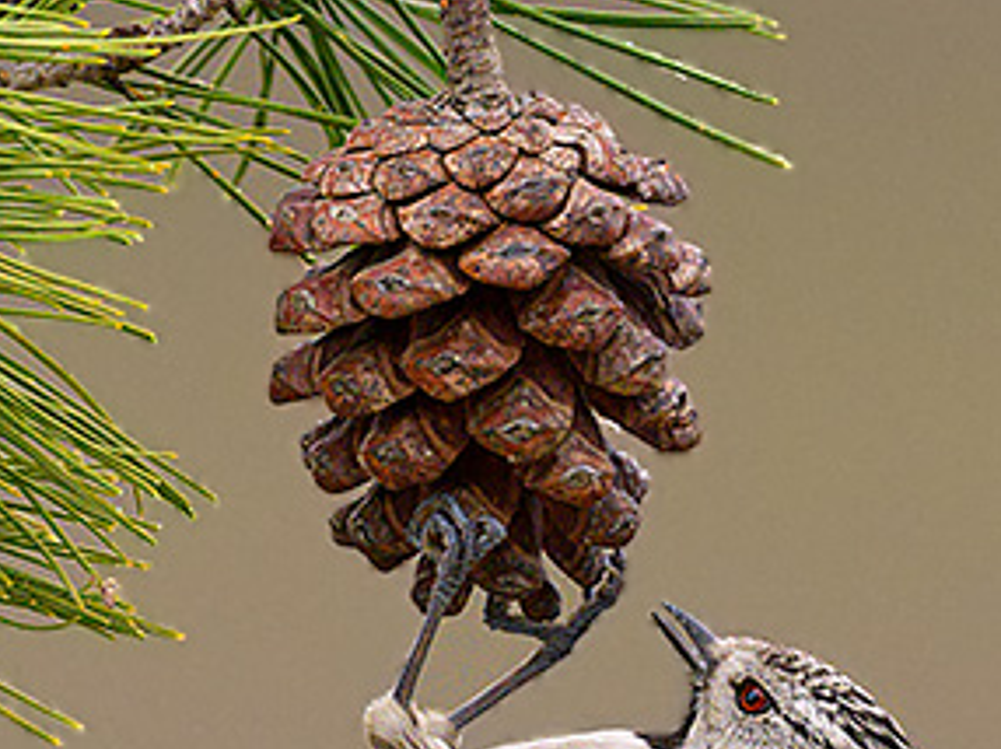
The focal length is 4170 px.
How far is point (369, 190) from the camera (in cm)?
48.8
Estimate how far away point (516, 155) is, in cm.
48.7
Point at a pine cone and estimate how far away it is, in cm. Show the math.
Pixel: (488, 334)
Edges: (467, 110), (530, 614)
Size in the image = √((530 - 467)² + (614 - 110)²) = 508 px
Physical size ≈ 6.0 cm
Depth = focal length · physical size / size in the image = 4170 · 6.0 / 508 = 49.3 cm
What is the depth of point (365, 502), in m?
0.513
